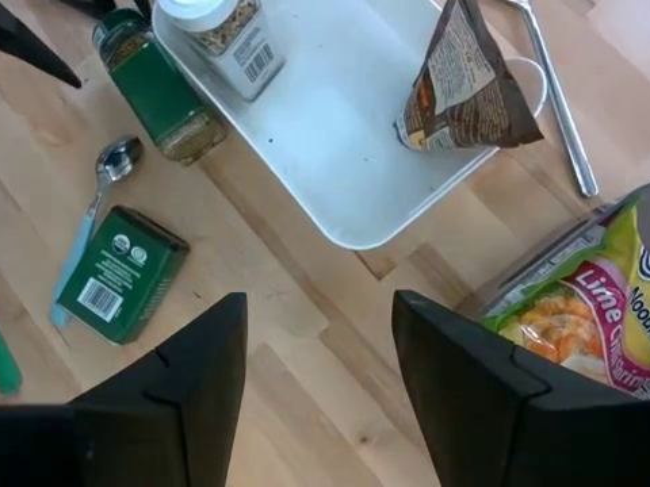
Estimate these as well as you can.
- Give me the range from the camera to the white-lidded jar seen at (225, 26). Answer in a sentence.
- From where the picture was taken, the white-lidded jar seen at (225, 26) is about 23.4 centimetres away.
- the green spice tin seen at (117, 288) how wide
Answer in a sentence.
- The estimated width of the green spice tin seen at (117, 288) is 6.2 centimetres.
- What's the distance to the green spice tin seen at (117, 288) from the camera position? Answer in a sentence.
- The scene depth at the green spice tin seen at (117, 288) is 30.1 centimetres.
